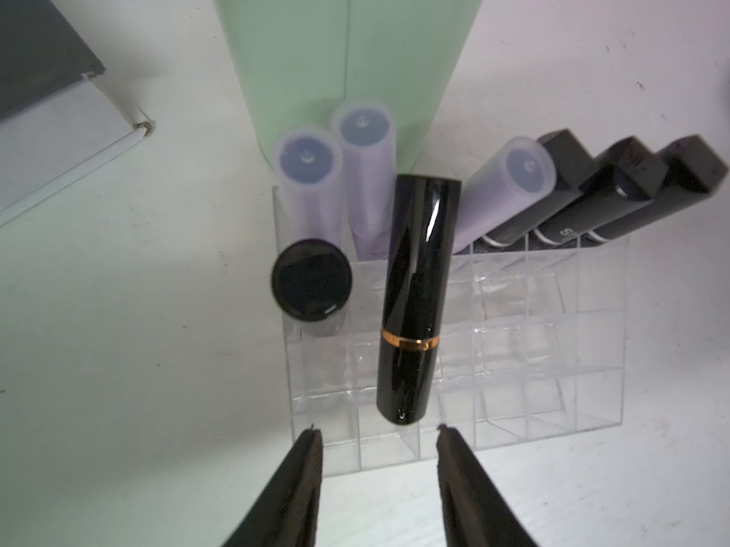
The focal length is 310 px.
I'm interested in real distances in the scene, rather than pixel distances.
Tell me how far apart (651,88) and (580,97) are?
70 millimetres

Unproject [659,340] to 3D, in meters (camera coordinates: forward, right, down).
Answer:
(0.184, 0.187, 0.040)

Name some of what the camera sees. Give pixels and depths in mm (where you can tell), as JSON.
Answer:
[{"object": "organizer", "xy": [566, 406], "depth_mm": 169}, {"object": "pencil cup", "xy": [351, 71], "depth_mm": 88}, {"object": "gold-banded black lipstick", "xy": [415, 292]}, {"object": "lilac lipsticks", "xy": [310, 160]}]

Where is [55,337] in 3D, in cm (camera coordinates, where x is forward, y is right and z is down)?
(15.4, -14.6, 2.8)

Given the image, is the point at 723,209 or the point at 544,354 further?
the point at 723,209

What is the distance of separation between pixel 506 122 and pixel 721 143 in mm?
185

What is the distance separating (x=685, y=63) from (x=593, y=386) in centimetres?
27.7

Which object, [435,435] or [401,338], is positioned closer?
[401,338]

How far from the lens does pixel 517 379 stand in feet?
0.55

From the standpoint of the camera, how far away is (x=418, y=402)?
0.09m

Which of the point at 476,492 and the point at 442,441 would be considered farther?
the point at 442,441

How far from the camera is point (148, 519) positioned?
14.2 cm

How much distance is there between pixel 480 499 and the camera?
65 mm

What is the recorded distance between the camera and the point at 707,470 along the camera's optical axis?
16.8 centimetres

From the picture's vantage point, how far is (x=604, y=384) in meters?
0.17

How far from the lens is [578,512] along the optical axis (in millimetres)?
157

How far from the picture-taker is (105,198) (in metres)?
0.17

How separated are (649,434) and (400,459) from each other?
0.485 feet
